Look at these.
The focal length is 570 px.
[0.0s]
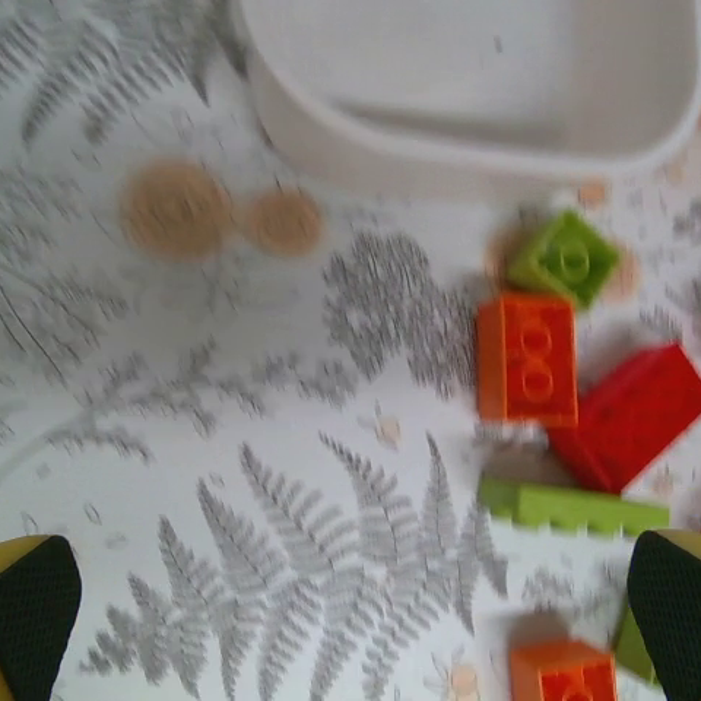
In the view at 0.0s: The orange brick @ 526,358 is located 5.7 inches from the end effector's fingertips.
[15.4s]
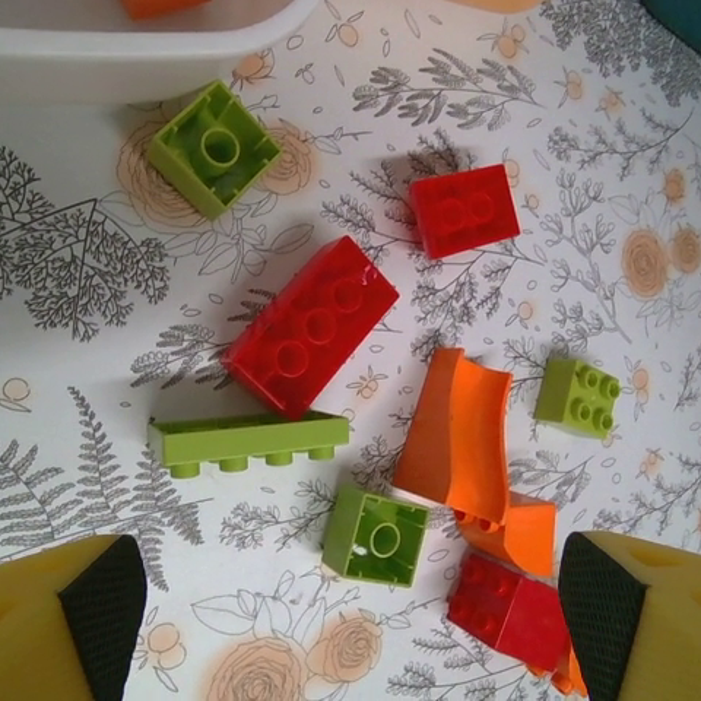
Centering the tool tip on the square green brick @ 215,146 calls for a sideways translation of 1.8 inches left.
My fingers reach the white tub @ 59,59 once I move 2.7 inches left, 3.0 inches up and 3.2 inches forward.
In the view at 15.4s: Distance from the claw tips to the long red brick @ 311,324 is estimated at 4.7 inches.
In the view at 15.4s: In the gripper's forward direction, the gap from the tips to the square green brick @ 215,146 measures 5.3 inches.
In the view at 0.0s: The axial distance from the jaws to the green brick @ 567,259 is 6.1 inches.
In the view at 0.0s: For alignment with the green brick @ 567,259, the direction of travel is right.
